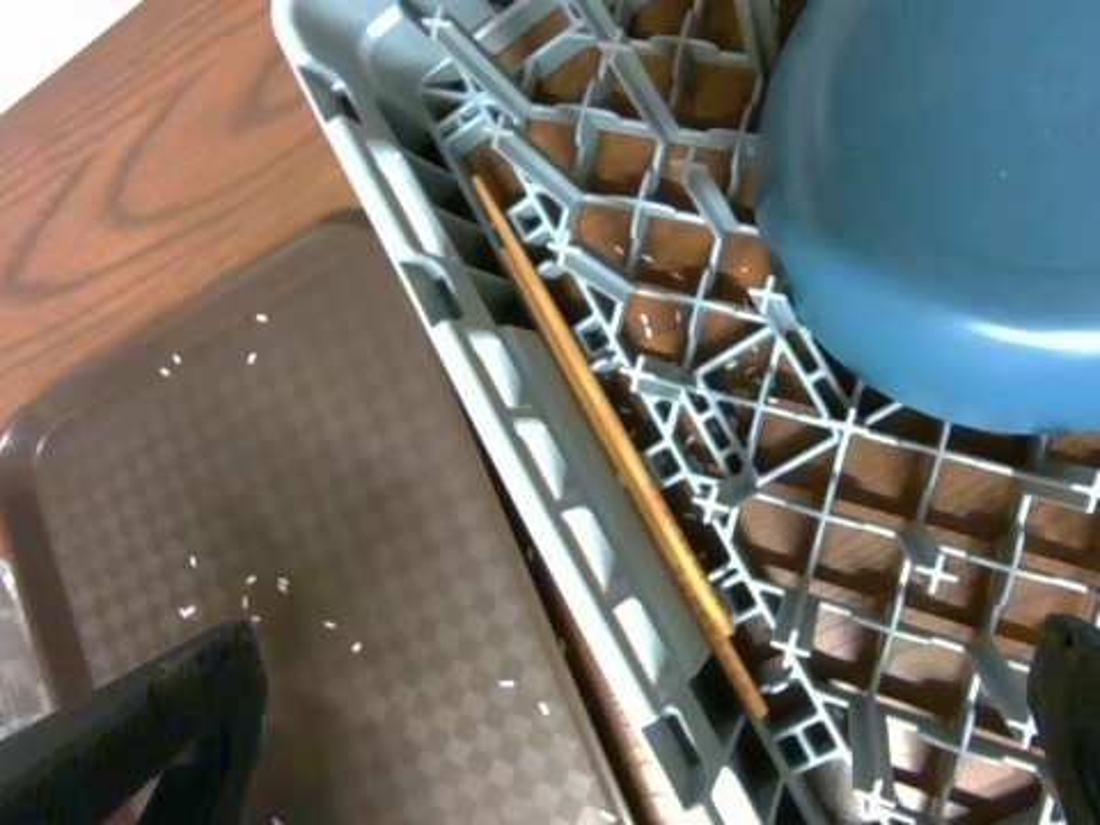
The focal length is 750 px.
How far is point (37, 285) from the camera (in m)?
0.453
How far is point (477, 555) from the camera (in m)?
0.369
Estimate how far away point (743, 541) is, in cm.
33.7
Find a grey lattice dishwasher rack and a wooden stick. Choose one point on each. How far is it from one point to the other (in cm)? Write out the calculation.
Grey lattice dishwasher rack: at (422, 104), depth ~ 36.8 cm
Wooden stick: at (585, 388), depth ~ 33.5 cm
Offset across the image ~ 16.5 cm
Depth offset = 36.8 - 33.5 = 3.3 cm
Total distance = sqrt(offset across the image**2 + depth offset**2) = sqrt(16.5**2 + 3.3**2) = 16.8 cm
